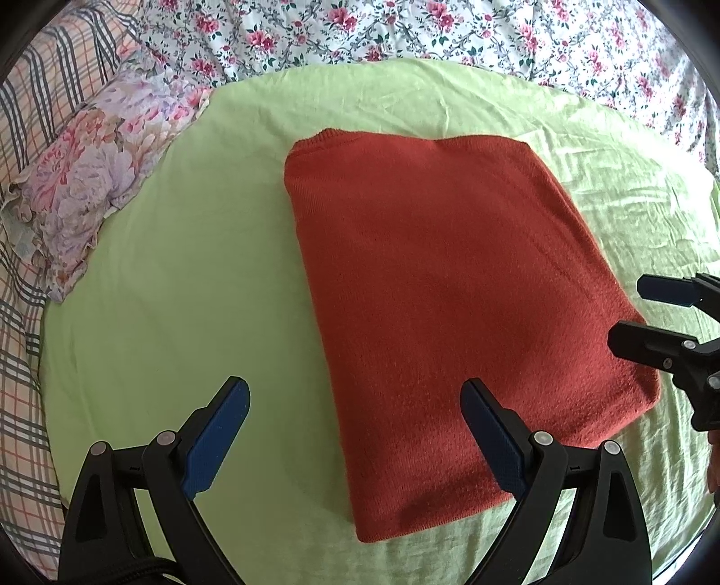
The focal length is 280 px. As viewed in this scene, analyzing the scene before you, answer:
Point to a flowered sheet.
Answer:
(405, 32)

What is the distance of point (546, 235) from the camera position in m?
0.175

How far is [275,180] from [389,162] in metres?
0.128

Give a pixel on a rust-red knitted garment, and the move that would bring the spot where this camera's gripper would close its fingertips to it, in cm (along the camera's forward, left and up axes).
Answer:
[431,288], offset (3.8, -4.7, 4.3)

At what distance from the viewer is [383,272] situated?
0.578 feet

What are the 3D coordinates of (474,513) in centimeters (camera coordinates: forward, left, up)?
(12.1, -7.2, -12.9)

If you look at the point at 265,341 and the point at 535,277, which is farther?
the point at 265,341

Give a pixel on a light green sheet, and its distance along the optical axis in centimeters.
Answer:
[179, 279], 24.0 centimeters

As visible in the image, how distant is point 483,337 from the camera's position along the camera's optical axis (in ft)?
0.500

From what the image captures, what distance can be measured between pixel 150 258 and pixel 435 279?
30.6cm

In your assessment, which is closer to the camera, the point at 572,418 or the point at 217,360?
the point at 572,418

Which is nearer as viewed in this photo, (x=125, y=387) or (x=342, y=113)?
(x=125, y=387)

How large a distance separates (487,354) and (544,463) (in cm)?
10.2

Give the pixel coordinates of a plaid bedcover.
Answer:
(27, 315)

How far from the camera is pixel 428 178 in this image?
0.213 m

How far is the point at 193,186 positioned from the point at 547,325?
39.9cm

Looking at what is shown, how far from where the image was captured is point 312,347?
19.8cm

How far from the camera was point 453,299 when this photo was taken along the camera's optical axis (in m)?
0.164

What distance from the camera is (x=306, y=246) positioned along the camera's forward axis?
20.2 centimetres

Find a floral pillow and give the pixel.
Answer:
(90, 179)

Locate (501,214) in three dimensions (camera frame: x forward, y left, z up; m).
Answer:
(0.187, -0.113, 0.067)

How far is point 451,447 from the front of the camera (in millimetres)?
134
